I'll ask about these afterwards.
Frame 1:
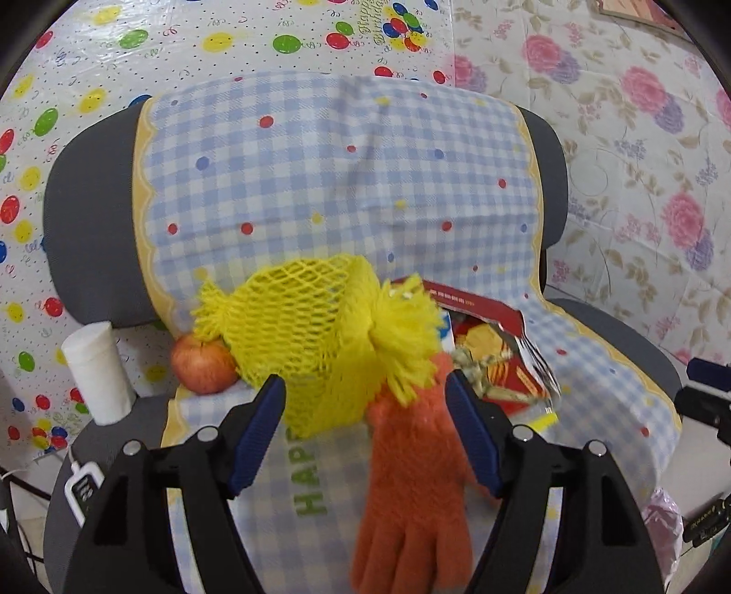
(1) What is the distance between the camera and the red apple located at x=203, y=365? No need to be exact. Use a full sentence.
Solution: The distance between the lens and the red apple located at x=203, y=365 is 26 centimeters.
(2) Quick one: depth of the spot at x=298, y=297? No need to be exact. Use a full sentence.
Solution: Seen from the camera, the spot at x=298, y=297 lies at a depth of 24 centimeters.
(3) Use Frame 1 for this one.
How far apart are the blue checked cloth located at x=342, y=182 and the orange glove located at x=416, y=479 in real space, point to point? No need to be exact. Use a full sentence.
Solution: Going straight from the blue checked cloth located at x=342, y=182 to the orange glove located at x=416, y=479 covers 27 centimeters.
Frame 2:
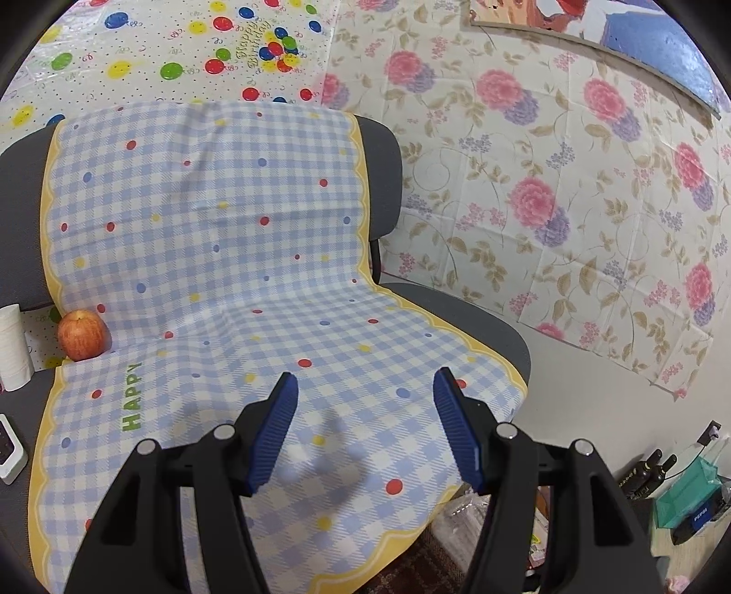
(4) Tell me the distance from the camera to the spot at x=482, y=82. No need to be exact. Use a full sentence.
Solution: From the viewpoint of this photo, the spot at x=482, y=82 is 44 centimeters away.
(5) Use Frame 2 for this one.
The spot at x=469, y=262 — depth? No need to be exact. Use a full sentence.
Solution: The picture puts the spot at x=469, y=262 at a depth of 63 centimeters.
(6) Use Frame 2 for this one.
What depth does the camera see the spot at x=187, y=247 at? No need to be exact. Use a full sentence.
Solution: The range from the camera to the spot at x=187, y=247 is 34 centimeters.
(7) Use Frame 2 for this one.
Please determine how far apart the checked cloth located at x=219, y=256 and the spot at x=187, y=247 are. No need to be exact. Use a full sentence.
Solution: The distance of the checked cloth located at x=219, y=256 from the spot at x=187, y=247 is about 6 centimeters.
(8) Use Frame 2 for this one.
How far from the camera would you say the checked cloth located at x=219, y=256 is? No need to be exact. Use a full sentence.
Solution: Looking through the camera, the checked cloth located at x=219, y=256 is about 38 centimeters away.
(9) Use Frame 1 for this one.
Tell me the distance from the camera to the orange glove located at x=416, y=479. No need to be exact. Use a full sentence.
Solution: The camera sees the orange glove located at x=416, y=479 at a depth of 16 centimeters.
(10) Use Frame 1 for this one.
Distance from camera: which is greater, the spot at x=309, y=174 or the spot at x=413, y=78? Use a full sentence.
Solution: From the camera's viewpoint, the farther of the spot at x=309, y=174 and the spot at x=413, y=78 is the spot at x=413, y=78.
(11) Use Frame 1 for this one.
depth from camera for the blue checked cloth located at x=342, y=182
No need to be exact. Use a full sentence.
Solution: The depth of the blue checked cloth located at x=342, y=182 is 27 centimeters.
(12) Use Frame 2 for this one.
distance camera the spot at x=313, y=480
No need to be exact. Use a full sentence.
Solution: The z-distance from the camera to the spot at x=313, y=480 is 18 centimeters.
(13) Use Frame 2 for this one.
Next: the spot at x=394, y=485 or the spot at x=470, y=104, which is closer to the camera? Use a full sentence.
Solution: Checking the spot at x=394, y=485 against the spot at x=470, y=104, the one with less depth is the spot at x=394, y=485.
